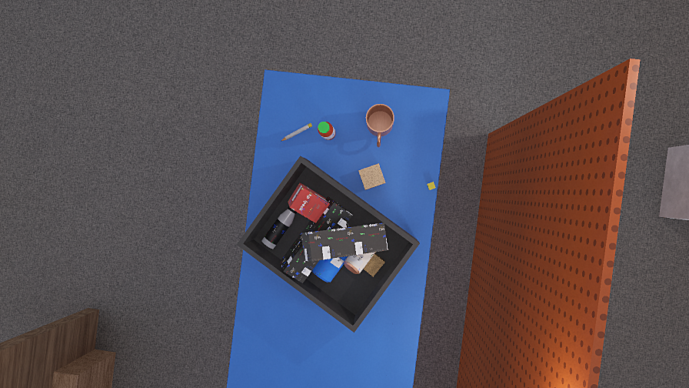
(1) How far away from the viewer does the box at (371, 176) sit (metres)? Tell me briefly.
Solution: The camera depth at the box at (371, 176) is 1.41 metres.
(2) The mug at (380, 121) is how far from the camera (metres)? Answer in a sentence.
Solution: The camera sees the mug at (380, 121) at a depth of 1.45 metres.
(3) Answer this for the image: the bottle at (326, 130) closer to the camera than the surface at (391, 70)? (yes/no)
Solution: Yes
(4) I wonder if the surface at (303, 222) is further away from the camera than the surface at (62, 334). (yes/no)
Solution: No
